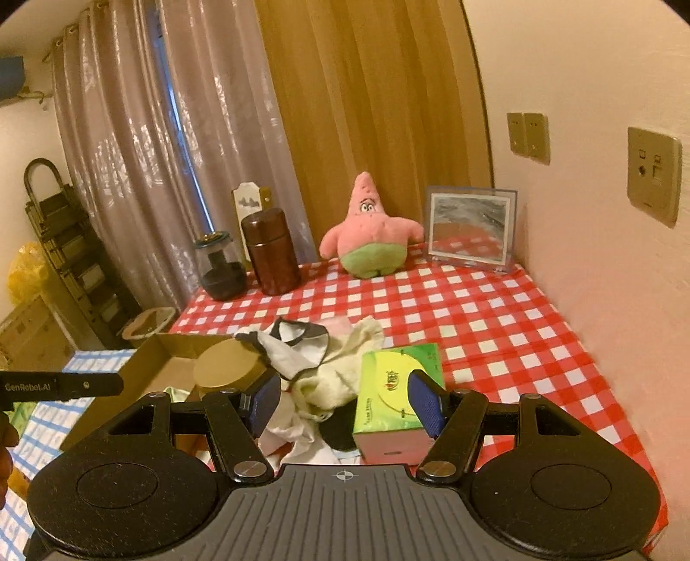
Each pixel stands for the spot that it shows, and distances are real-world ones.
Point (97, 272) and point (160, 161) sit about 102 centimetres from each other.
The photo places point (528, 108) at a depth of 44 centimetres.
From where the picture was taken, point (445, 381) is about 43 centimetres away.
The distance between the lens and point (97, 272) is 187 centimetres.
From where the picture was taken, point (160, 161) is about 155 centimetres away.
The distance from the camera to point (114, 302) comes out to 200 centimetres.
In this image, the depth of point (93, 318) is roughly 174 centimetres.
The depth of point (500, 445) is 32 centimetres.
